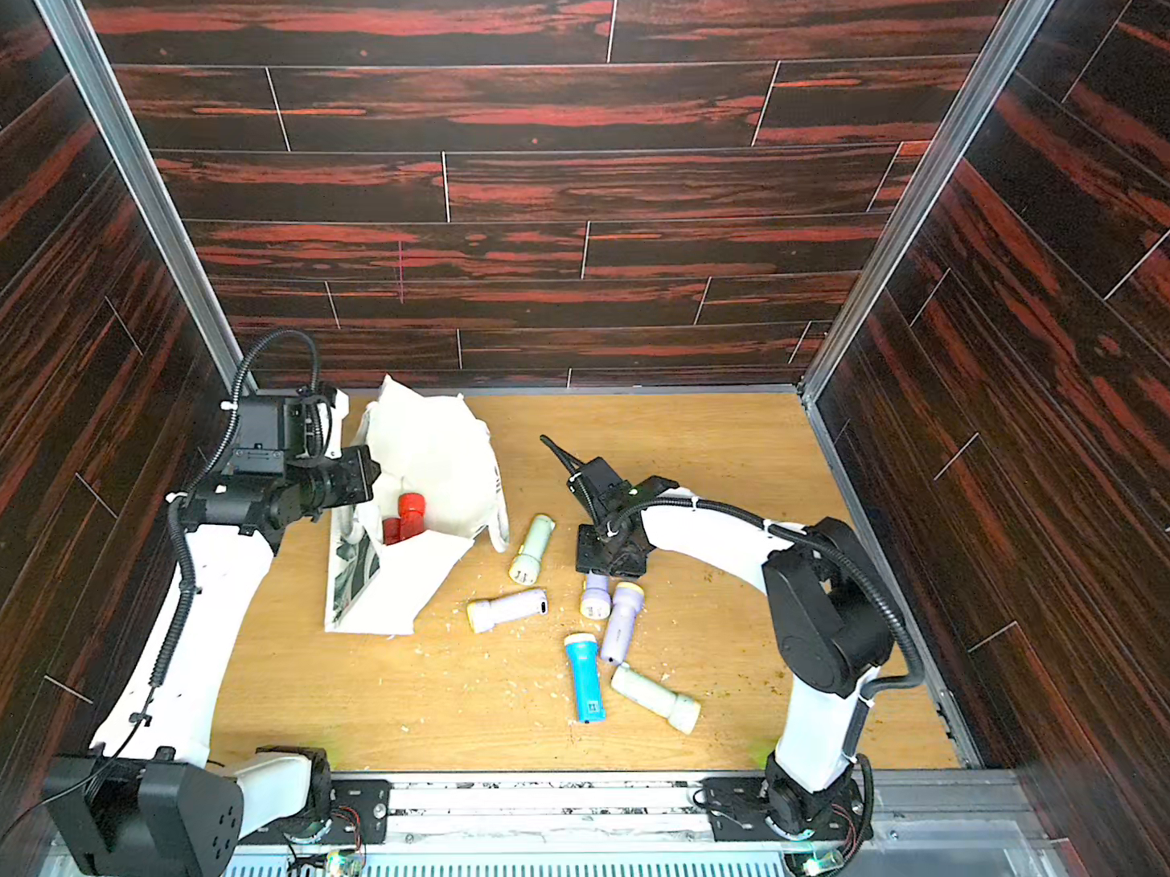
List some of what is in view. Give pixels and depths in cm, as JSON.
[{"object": "blue flashlight", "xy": [584, 650], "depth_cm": 85.3}]
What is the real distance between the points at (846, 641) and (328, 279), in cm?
91.8
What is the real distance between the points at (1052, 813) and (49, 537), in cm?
128.8
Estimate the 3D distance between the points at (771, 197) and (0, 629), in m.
1.172
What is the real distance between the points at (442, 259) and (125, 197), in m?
0.478
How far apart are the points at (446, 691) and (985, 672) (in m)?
0.753
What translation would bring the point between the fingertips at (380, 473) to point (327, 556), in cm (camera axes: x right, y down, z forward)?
-11.2, 13.6, 14.7
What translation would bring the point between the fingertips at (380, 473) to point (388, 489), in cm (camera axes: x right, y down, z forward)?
-3.4, 3.9, 23.8
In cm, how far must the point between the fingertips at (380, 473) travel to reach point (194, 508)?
28.6
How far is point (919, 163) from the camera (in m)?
0.891
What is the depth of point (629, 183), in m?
0.893
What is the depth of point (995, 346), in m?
0.786
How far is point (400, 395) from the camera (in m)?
0.838
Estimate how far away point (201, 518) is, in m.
0.500
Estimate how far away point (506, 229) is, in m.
0.953
